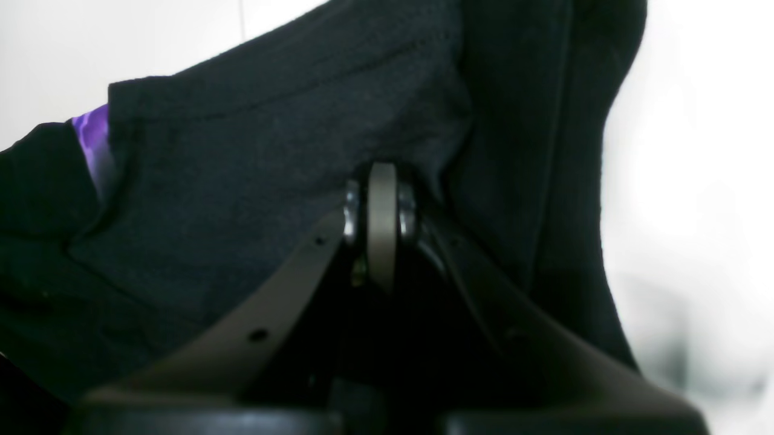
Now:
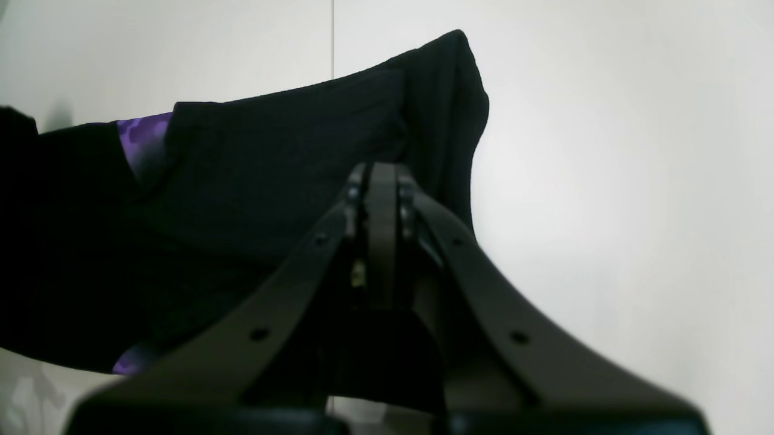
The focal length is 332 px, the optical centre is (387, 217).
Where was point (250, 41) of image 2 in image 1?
out of view
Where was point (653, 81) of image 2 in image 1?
out of view
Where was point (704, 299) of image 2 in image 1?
out of view
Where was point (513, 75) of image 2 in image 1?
out of view
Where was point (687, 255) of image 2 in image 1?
out of view
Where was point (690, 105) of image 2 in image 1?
out of view
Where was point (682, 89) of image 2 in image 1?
out of view
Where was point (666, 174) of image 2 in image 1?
out of view
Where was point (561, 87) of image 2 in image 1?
out of view
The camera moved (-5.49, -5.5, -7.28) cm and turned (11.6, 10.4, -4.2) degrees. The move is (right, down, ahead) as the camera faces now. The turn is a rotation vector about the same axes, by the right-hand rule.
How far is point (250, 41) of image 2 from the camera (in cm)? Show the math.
In image 1: out of view, so can't triangulate
Depth by eye ≈ 26.8 cm
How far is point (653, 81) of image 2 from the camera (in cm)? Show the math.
In image 1: out of view, so can't triangulate
Depth by eye ≈ 21.5 cm
